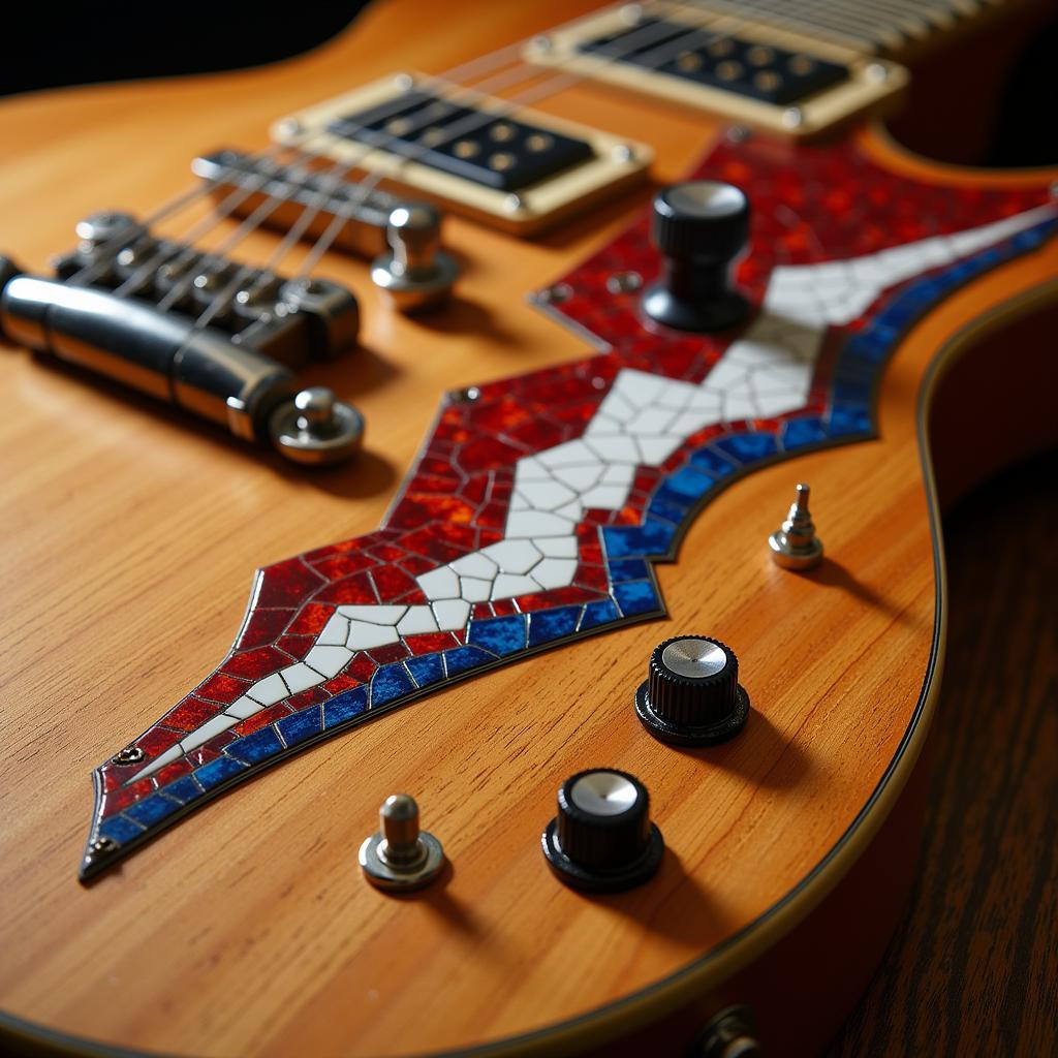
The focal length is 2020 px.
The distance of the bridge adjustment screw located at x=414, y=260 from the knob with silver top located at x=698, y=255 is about 6cm.
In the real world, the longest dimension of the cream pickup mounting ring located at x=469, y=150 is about 8cm.
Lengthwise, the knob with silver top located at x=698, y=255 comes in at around 3cm.
